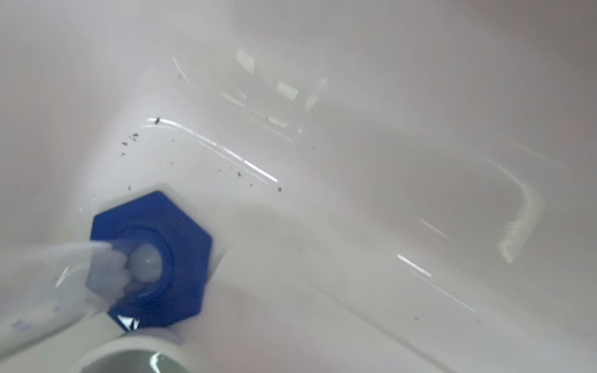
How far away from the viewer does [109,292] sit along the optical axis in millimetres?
127

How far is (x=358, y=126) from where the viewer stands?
0.136 m

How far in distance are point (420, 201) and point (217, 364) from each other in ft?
0.258

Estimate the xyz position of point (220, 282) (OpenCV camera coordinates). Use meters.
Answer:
(-0.026, 0.029, 0.131)

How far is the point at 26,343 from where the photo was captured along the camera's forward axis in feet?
0.410

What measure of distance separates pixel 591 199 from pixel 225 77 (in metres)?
0.111

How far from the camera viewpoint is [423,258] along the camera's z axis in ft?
0.448

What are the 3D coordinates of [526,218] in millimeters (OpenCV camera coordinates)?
(64, 9, 138)

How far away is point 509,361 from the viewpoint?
13.7 cm

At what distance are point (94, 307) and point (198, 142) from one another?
6.1cm

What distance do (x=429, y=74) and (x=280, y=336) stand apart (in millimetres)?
86

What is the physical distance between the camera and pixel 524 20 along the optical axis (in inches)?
5.49

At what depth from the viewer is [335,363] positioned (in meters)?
0.134

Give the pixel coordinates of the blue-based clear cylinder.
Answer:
[185,264]

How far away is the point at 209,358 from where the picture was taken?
13.0 cm
